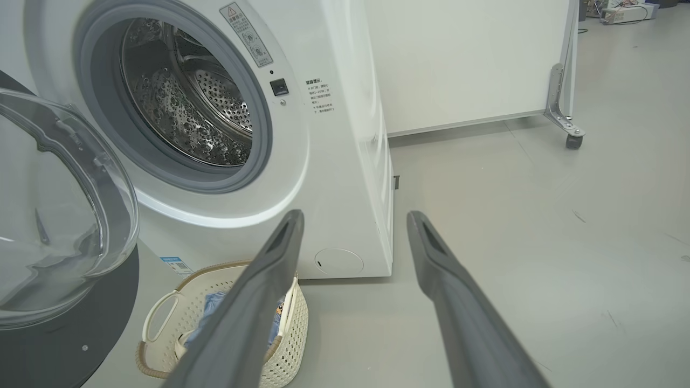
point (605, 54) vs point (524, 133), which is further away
Point (605, 54).

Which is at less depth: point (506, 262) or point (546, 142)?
Point (506, 262).

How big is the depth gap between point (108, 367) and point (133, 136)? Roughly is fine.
About 12 centimeters.

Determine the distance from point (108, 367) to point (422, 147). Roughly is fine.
About 110 centimeters.

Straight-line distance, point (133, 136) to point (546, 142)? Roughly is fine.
About 109 centimeters.

